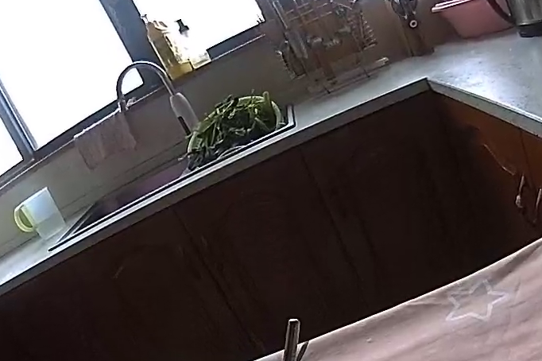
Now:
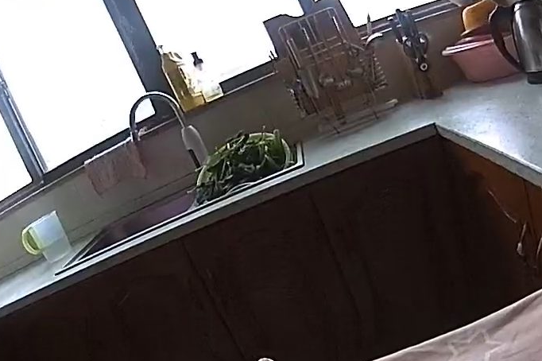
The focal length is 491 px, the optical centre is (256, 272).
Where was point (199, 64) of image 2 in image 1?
[185, 31]
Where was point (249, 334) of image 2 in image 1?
[246, 299]
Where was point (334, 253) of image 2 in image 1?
[329, 213]
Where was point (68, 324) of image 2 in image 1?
[64, 299]
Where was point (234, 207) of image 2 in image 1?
[225, 171]
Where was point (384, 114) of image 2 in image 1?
[374, 73]
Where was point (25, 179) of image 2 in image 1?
[16, 157]
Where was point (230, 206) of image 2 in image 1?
[222, 170]
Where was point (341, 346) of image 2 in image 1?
[341, 308]
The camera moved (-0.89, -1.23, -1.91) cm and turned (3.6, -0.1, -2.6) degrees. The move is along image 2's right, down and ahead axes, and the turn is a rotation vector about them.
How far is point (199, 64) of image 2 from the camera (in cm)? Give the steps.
Match in image 1: (185, 31)
Lens distortion: too large to triangulate
Depth by eye ≈ 165.8 cm
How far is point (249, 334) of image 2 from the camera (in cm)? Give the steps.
Match in image 1: (246, 299)
Lens distortion: small
With the camera's turn undone = (246, 299) rotated by (-3.6, 0.1, 2.6) degrees = (245, 330)
Parallax in x = 245 − 249 = -4 px, too small to triangulate
Depth by eye ≈ 136.8 cm
